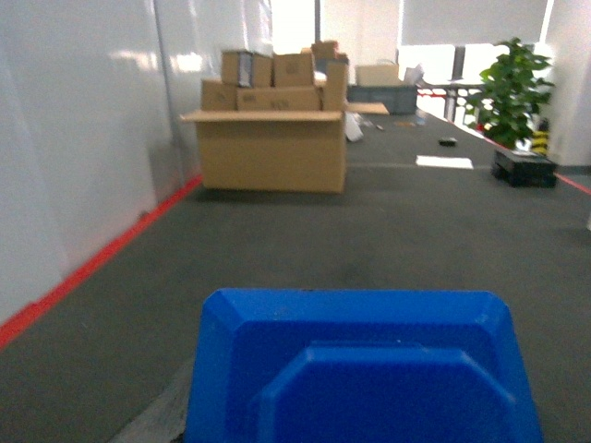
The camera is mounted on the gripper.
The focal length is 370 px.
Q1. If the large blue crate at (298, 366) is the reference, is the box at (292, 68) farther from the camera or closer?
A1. farther

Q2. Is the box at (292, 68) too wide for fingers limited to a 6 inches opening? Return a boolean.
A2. false

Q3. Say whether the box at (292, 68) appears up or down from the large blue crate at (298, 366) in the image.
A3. up

